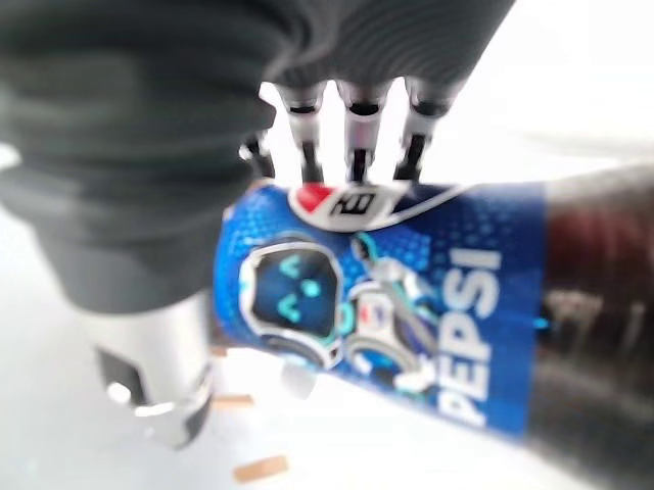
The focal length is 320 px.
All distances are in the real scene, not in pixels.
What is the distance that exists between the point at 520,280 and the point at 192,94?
7.5cm

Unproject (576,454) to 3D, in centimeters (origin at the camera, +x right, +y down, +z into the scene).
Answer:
(5.6, 4.1, 6.7)

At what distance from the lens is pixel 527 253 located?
7.1 centimetres

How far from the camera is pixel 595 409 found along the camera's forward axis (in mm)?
62

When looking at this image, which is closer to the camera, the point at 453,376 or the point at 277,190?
the point at 453,376

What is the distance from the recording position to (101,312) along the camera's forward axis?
0.070 m

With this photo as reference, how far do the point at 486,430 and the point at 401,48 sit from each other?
3.65 inches

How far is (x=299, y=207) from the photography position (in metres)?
0.099

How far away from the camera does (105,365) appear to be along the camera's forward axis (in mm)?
86

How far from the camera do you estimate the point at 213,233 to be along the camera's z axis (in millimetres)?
68

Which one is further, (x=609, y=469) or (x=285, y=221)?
(x=285, y=221)

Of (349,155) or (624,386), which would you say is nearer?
(624,386)

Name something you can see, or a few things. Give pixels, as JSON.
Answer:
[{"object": "blue-label cola bottle", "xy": [379, 295]}]

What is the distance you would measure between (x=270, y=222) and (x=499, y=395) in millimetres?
75

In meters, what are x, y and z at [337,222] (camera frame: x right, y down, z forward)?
(0.007, -0.011, 0.092)

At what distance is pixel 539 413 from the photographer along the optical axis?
69 millimetres

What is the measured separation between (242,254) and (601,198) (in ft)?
0.295

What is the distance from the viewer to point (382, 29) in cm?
6.9
